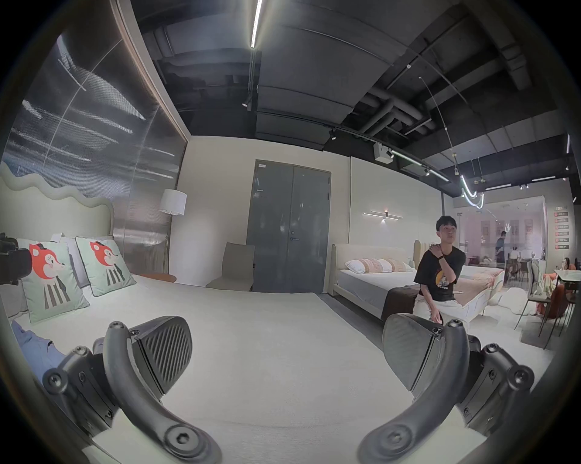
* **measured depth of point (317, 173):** 3.1m
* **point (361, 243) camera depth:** 3.2m
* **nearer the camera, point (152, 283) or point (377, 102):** point (152, 283)
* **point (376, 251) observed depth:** 3.1m
